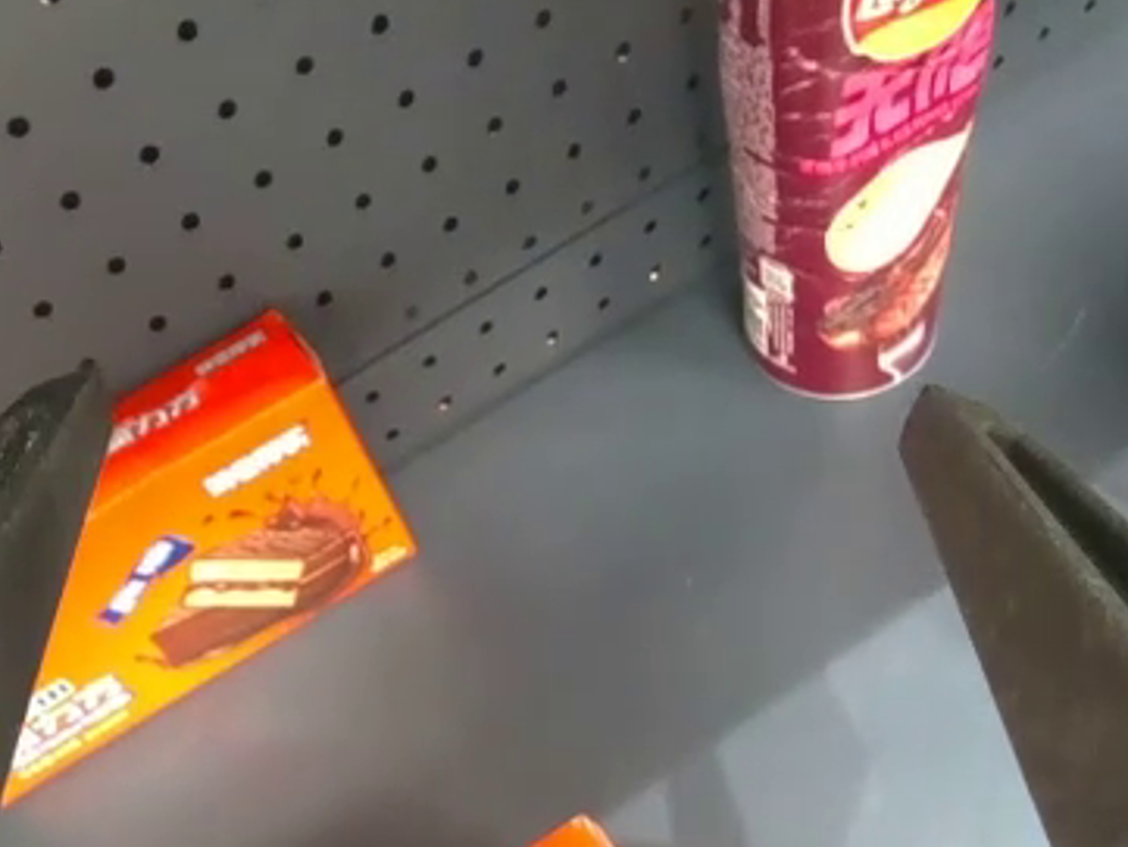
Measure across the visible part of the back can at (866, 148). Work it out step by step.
Real size: about 6.8 cm
Edges: (729, 148), (967, 148)
Apparent size = 967 - 729 = 238 px
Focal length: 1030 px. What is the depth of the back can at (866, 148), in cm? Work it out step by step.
Distance = focal length * real size / apparent size = 1030 * 6.8 / 238 = 29.4 cm
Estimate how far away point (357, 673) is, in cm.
36.0
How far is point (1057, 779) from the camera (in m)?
0.097
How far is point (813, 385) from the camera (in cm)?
37.3
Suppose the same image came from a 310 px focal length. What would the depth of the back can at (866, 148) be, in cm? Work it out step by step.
Distance = focal length * real size / apparent size = 310 * 6.8 / 238 = 8.9 cm
